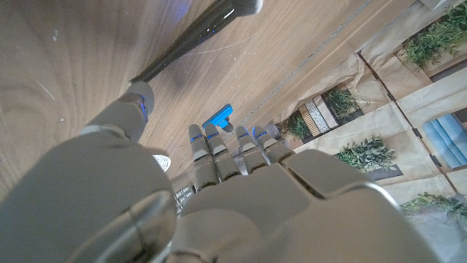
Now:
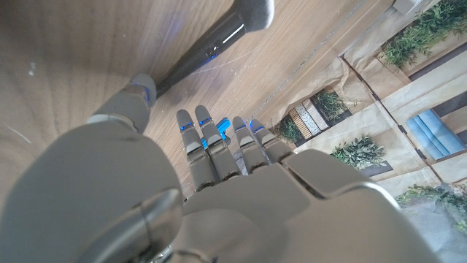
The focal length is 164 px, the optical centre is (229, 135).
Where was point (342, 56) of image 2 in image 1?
[359, 53]
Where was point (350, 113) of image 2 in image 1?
[362, 113]
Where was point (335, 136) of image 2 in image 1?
[344, 135]
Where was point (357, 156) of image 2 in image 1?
[365, 158]
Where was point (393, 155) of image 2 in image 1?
[405, 160]
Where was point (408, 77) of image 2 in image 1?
[430, 77]
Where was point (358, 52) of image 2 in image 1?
[376, 49]
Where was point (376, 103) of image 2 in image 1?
[391, 103]
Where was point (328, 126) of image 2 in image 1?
[338, 124]
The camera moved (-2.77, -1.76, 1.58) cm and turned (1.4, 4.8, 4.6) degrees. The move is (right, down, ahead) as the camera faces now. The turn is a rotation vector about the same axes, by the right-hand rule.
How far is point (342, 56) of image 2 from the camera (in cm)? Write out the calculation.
Same point in image 1: (359, 53)
Lens distortion: small, but non-square pixels can throw off triangulation
Depth ≈ 54.4 cm
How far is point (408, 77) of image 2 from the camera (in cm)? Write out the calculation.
Same point in image 1: (430, 77)
Lens distortion: small, but non-square pixels can throw off triangulation
Depth ≈ 45.5 cm
